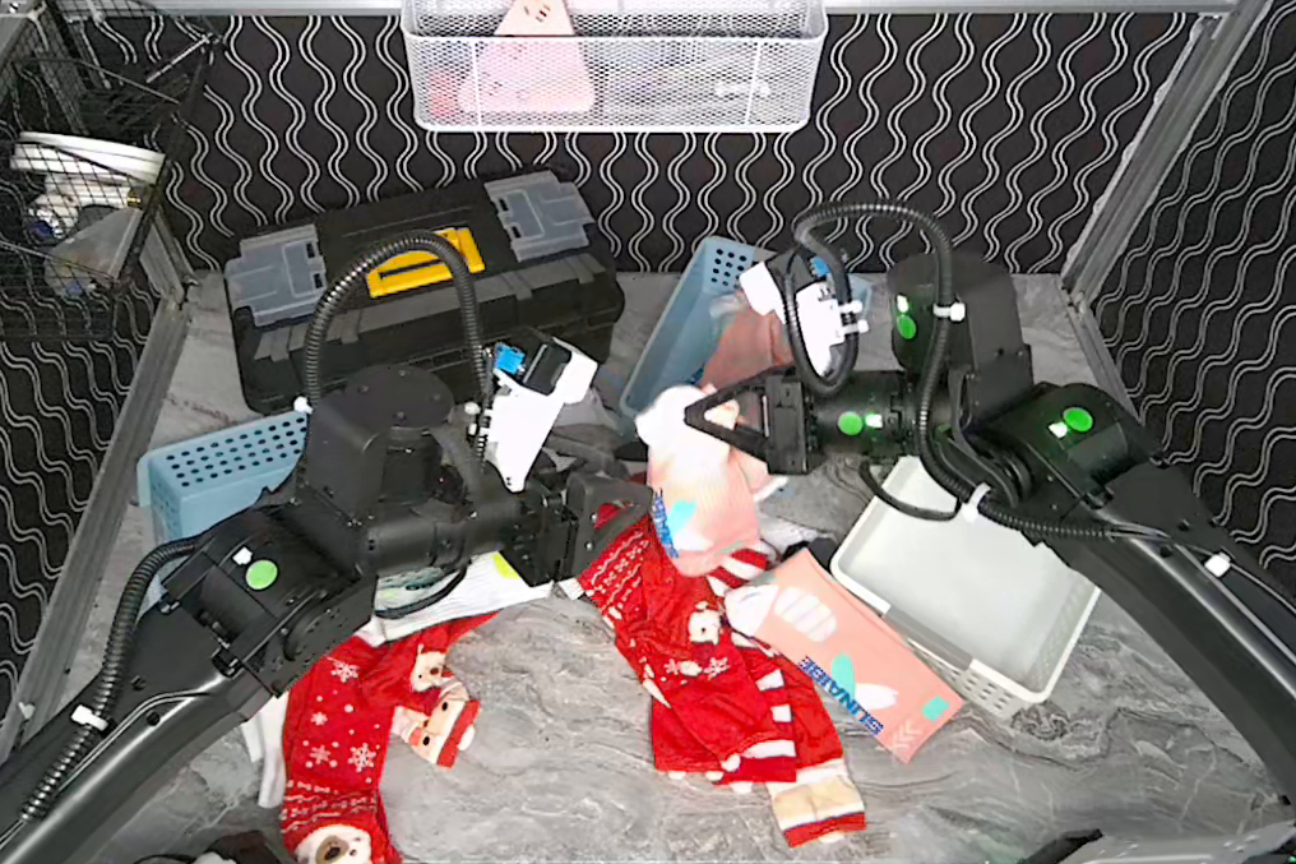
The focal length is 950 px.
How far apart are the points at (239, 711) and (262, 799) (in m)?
0.422
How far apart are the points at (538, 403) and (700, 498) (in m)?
0.210
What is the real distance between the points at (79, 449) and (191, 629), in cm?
70.4
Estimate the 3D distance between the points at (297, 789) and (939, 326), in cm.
63.9
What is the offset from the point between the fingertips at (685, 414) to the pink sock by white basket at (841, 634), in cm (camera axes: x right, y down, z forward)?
16.1, 20.7, 17.4
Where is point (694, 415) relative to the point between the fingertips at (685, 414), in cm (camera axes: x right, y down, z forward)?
0.5, 0.1, -0.9
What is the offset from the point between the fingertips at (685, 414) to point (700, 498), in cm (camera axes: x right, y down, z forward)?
1.5, 6.5, 2.8
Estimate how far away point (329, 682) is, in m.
0.856
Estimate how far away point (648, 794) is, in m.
0.839
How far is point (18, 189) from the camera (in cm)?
94.4
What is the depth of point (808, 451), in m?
0.614
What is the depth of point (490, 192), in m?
1.062
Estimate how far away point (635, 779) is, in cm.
84.4
